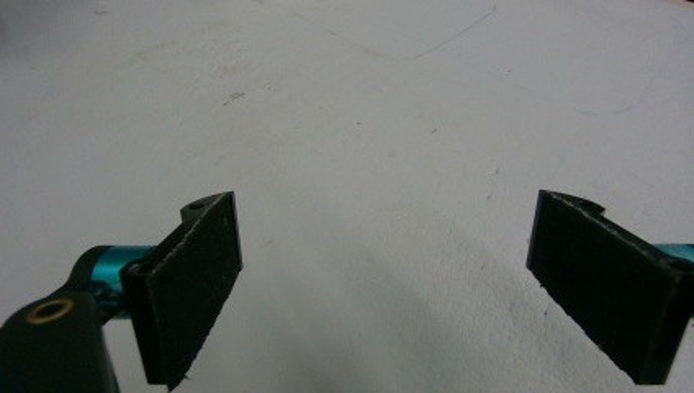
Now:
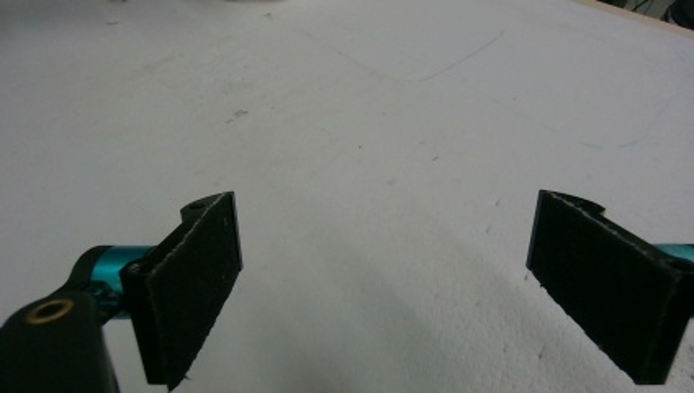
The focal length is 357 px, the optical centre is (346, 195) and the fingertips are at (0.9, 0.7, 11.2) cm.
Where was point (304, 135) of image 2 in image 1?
[302, 113]
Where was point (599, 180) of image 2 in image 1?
[597, 147]
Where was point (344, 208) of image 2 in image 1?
[345, 182]
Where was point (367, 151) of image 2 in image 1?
[365, 126]
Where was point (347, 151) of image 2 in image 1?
[346, 127]
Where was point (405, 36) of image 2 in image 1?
[398, 15]
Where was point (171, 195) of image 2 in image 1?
[170, 178]
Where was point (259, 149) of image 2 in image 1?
[257, 129]
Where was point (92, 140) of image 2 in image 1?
[88, 127]
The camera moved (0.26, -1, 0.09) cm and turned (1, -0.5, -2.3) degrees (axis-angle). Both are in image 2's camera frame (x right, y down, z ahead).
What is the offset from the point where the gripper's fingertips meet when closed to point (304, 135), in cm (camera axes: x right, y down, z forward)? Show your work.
Same point in image 1: (302, 113)
Lens distortion: small
With the camera's turn undone = (302, 113) rotated by (-1, 0.5, 2.3) degrees = (309, 118)
Shift in y = 118 - 135 = -17 px
Pixels from centre = 118 - 195 = -77 px
Depth = (focal length * move down - pixels from centre * move ahead) / shift = (357 * (-1) - (-77) * 0.09) / (-17) = (-357 - (-6.93)) / (-17) = -350.07 / (-17) = 20.6 cm
Right of the camera = (x - centre x) * depth / focal length = (304 - 346) * 20.6 / 357 = -2.4 cm
Down from the camera = (y - centre y) * depth / focal length = (135 - 195) * 20.6 / 357 = -3.5 cm
Offset = (right, down, depth) - fingertips = (-2.4, -3.5, 20.6) - (0.9, 0.7, 11.2) = (-3.3, -4.2, 9.4) cm
Between the fingers? no
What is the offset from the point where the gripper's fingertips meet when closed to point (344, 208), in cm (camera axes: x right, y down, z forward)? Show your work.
Same point in image 1: (345, 182)
Lens distortion: small
With the camera's turn undone = (345, 182) rotated by (-1, 0.5, 2.3) degrees = (349, 188)
Shift in y = 188 - 208 = -20 px
Pixels from centre = 188 - 195 = -7 px
Depth = (focal length * move down - pixels from centre * move ahead) / shift = (357 * (-1) - (-7) * 0.09) / (-20) = (-357 - (-0.63)) / (-20) = -356.37 / (-20) = 17.8 cm
Right of the camera = (x - centre x) * depth / focal length = (344 - 346) * 17.8 / 357 = -0.1 cm
Down from the camera = (y - centre y) * depth / focal length = (208 - 195) * 17.8 / 357 = 0.6 cm
Offset = (right, down, depth) - fingertips = (-0.1, 0.6, 17.8) - (0.9, 0.7, 11.2) = (-1.0, -0.1, 6.6) cm
Between the fingers? no
